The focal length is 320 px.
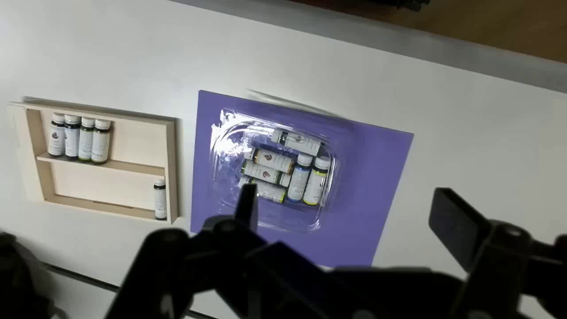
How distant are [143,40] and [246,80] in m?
0.167

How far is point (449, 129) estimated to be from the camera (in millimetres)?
467

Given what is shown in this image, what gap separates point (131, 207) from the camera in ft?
1.971

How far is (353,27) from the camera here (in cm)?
44.0

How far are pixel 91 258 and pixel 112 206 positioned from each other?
5.92 inches

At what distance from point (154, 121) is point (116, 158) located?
0.374 ft

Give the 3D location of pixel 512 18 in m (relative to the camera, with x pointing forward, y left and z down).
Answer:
(0.436, -0.303, -0.191)

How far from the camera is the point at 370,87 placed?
46.3 centimetres

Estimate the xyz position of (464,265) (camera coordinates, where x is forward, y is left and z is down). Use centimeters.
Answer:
(13.5, -7.4, 4.3)

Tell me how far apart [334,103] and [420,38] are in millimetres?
140

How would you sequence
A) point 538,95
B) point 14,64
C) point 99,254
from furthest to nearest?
1. point 99,254
2. point 14,64
3. point 538,95

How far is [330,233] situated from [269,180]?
5.63 inches

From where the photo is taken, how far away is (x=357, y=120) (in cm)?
48.3

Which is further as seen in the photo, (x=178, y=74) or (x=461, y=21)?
(x=178, y=74)

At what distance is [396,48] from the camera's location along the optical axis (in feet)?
1.446

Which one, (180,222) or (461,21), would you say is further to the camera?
(180,222)

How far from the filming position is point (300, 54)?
0.461 m

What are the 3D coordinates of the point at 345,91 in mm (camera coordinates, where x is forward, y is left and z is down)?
(470, -86, -101)

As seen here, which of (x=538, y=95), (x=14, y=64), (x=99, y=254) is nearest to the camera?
(x=538, y=95)

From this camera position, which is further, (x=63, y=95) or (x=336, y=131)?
(x=63, y=95)

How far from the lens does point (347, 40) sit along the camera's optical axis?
1.465 ft

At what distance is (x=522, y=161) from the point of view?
1.536ft

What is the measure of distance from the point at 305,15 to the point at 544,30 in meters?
0.319
